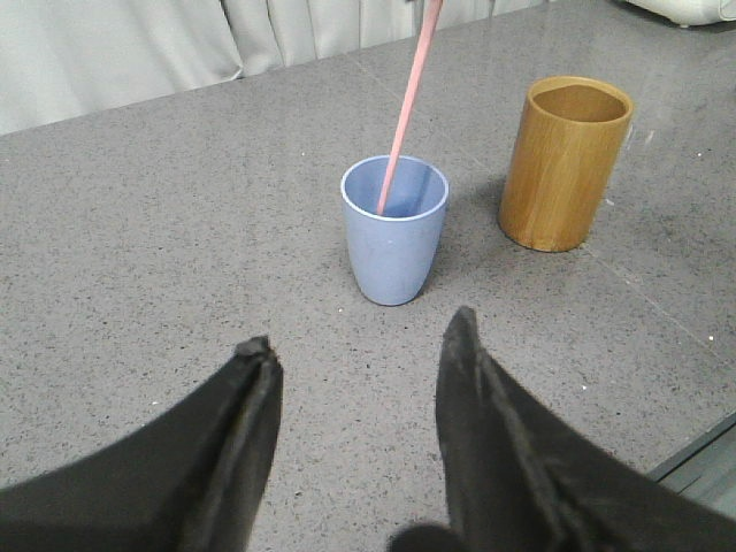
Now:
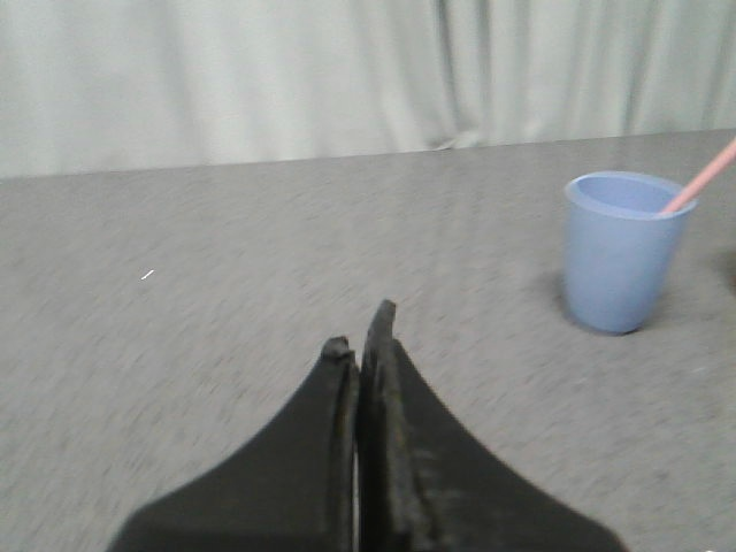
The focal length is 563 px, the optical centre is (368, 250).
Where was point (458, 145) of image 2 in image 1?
[249, 72]
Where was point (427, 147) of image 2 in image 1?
[215, 79]
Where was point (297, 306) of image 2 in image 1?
[89, 340]
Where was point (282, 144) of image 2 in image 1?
[42, 104]
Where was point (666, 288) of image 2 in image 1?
[445, 238]
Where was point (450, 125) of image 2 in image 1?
[236, 54]
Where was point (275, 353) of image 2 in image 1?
[72, 410]
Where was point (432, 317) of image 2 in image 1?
[234, 323]
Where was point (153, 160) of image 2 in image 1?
out of view
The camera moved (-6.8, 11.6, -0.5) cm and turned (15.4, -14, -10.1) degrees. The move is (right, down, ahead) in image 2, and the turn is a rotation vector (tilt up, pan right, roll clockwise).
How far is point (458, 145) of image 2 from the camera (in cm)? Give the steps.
In image 1: (249, 72)
Lens distortion: small
With the camera's turn undone = (249, 72) rotated by (-15.4, 14, 10.1) degrees = (409, 225)
Disparity in y = 225 − 145 = 80 px
Pixels from centre = 225 − 250 = -25 px
Depth = (focal length × move down − pixels from centre × move ahead) ÷ disparity = (563 × 11.6 − (-25) × (-0.5)) ÷ 80 = (6530.8 − 12.5) ÷ 80 = 6518.3 ÷ 80 = 81.5 cm
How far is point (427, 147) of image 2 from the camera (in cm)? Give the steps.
In image 1: (215, 79)
Lens distortion: small
With the camera's turn undone = (215, 79) rotated by (-15.4, 14, 10.1) degrees = (377, 227)
Disparity in y = 227 − 147 = 80 px
Pixels from centre = 227 − 250 = -23 px
Depth = (focal length × move down − pixels from centre × move ahead) ÷ disparity = (563 × 11.6 − (-23) × (-0.5)) ÷ 80 = (6530.8 − 11.5) ÷ 80 = 6519.3 ÷ 80 = 81.5 cm
